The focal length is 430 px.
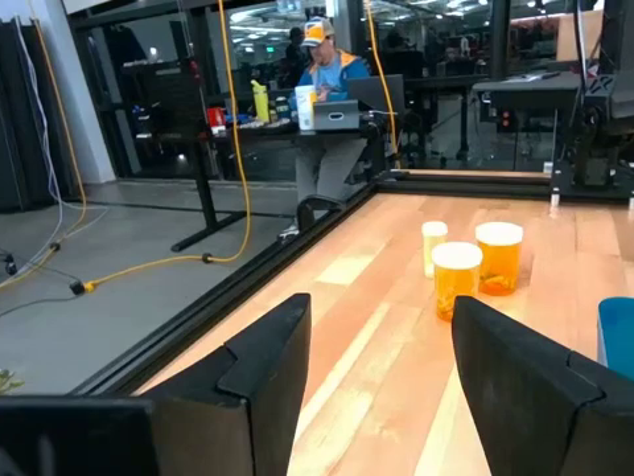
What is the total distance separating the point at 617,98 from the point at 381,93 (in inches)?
76.55

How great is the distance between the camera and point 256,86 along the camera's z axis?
2422 mm

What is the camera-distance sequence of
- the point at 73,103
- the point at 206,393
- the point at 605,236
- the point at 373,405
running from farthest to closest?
the point at 73,103, the point at 605,236, the point at 373,405, the point at 206,393

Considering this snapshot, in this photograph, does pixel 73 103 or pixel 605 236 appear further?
pixel 73 103

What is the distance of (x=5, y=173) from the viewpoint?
3974 millimetres

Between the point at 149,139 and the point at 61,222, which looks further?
the point at 61,222

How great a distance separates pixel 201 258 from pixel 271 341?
2864mm

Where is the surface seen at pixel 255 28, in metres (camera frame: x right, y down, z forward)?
(-0.442, -1.527, 3.157)

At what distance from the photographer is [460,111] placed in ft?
10.06

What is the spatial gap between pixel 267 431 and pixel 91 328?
7.945 feet

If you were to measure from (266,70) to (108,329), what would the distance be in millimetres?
1810

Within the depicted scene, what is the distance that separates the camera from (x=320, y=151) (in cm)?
264.0

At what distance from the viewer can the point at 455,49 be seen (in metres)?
2.89

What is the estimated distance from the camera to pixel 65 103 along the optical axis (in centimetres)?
419.5

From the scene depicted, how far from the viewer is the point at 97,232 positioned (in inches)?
140.90

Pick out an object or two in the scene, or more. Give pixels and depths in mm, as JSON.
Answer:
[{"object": "seated person", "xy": [333, 70], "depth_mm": 2464}]

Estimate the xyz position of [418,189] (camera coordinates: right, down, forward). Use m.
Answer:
(0.189, -0.089, 0.786)

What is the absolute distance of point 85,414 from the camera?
3.6 cm
